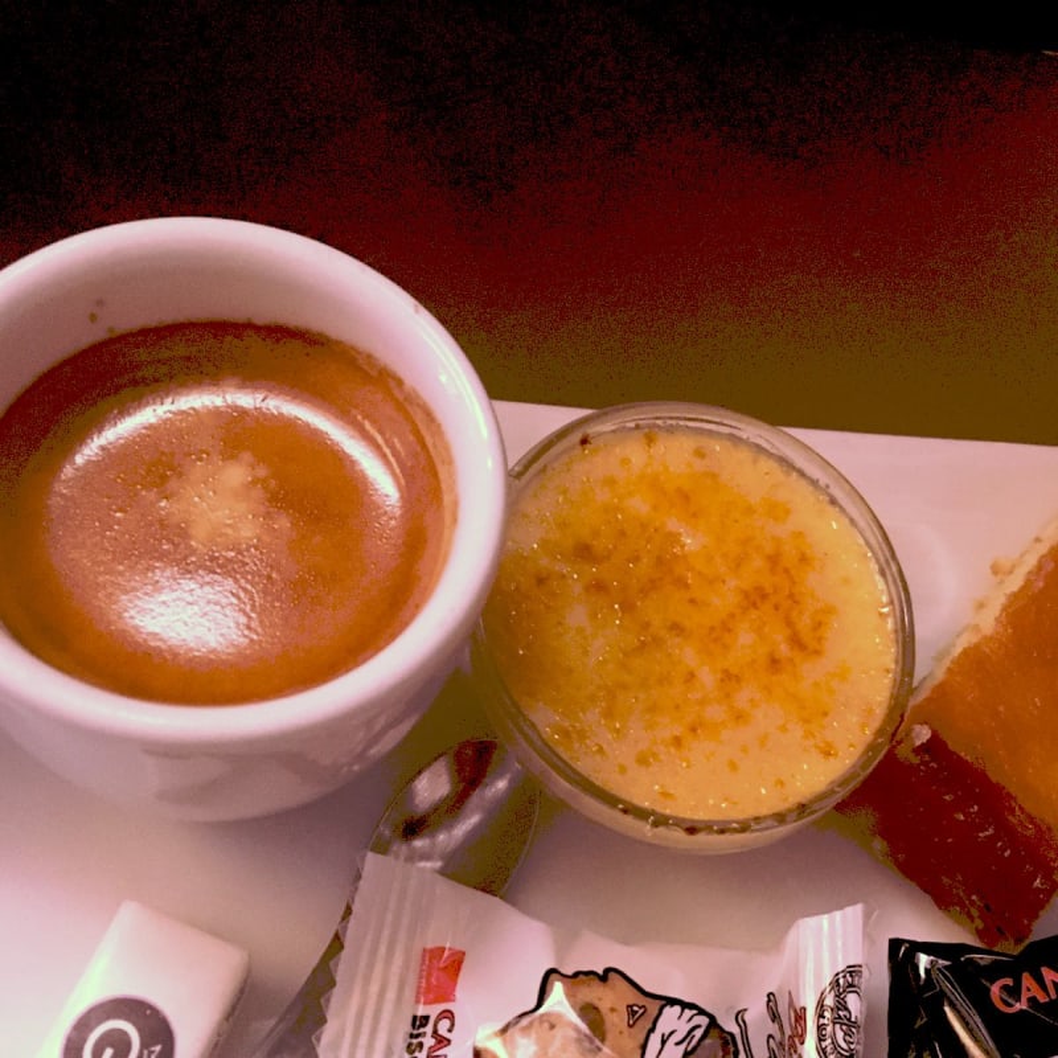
Q1. What distance is the glass ramekin from the camera at? Report lengths in meters. Number only.
A1. 0.234

Q2. distance camera the caramelized sugar crust at (692, 622)
Report lengths in meters. Number only.
A2. 0.254

Q3. Can you tell how far the spot at (817, 532) is from the camera? Report lengths in meters. Number only.
A3. 0.267

Q4. The glass ramekin at (650, 815) and the caramelized sugar crust at (692, 622): distance? Report lengths in meters. Number only.
A4. 0.032

Q5. Relative to the camera, is the spot at (183, 247) farther off than the spot at (701, 548)?
A5. No.

Q6. I want to know how far the spot at (701, 548) is from the spot at (251, 299). Report lengths in meters. Number only.
A6. 0.078

Q7. Using depth, how far is the spot at (183, 247) from the spot at (817, 532)? Report lengths in meters. Number only.
A7. 0.106

